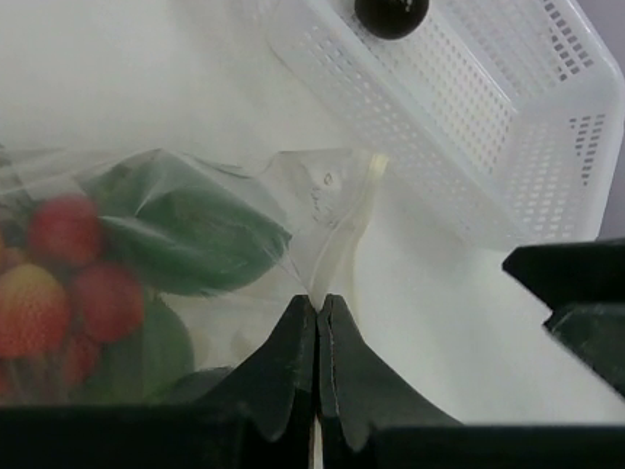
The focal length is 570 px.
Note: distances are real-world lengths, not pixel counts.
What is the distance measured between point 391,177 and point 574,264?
27.6cm

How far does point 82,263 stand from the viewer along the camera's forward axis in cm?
25.9

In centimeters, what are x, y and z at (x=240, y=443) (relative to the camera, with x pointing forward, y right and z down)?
(3.9, -0.5, 1.4)

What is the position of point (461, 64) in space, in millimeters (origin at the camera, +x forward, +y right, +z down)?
(589, 155, -177)

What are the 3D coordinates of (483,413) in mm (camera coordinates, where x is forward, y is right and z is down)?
(522, 158, 165)

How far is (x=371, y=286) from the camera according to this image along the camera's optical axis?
473 mm

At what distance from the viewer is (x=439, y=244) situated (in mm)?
528

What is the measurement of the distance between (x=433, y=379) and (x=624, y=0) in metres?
0.52

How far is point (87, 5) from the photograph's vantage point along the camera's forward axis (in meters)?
0.38

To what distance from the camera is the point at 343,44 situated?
362 millimetres

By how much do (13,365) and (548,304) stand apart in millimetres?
232

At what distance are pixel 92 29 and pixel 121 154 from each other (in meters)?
0.09

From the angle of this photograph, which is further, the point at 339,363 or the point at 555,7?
the point at 555,7

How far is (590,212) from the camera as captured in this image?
1.634 ft

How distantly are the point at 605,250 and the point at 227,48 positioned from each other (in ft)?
1.02

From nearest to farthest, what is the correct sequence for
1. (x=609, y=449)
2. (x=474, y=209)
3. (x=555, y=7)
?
(x=609, y=449) → (x=474, y=209) → (x=555, y=7)

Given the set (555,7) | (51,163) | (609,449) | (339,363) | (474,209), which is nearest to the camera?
(609,449)

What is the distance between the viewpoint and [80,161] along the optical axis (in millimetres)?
349

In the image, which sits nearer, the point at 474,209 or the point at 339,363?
the point at 339,363

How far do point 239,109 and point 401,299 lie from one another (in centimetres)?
20.9

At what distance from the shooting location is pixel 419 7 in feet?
1.58

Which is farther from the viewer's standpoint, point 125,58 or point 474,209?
point 474,209

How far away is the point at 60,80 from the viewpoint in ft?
1.18
